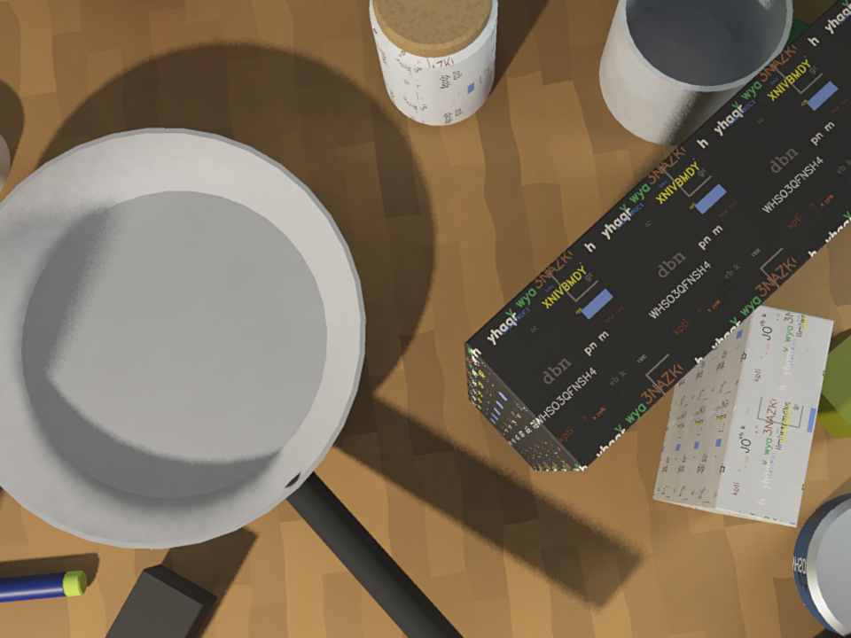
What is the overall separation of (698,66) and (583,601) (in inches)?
12.89

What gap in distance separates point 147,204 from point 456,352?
209mm

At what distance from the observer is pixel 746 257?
371mm

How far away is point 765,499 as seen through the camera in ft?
1.577

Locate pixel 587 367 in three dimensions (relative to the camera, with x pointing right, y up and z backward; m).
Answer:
(0.053, -0.016, -0.368)

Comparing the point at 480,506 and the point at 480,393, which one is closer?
the point at 480,393

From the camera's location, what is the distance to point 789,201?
0.372 meters

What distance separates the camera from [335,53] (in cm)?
69.5

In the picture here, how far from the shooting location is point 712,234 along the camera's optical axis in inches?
14.65

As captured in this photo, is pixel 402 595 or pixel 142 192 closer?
pixel 402 595

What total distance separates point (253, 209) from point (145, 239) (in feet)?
0.225

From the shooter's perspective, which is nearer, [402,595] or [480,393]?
[480,393]

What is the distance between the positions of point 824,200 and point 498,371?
4.84 inches

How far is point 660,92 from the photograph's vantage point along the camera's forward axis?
0.600 meters

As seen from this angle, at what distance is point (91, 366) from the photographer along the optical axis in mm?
671

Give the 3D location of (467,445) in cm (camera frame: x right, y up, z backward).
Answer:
(2.5, -7.5, -65.9)

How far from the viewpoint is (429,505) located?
65.5cm
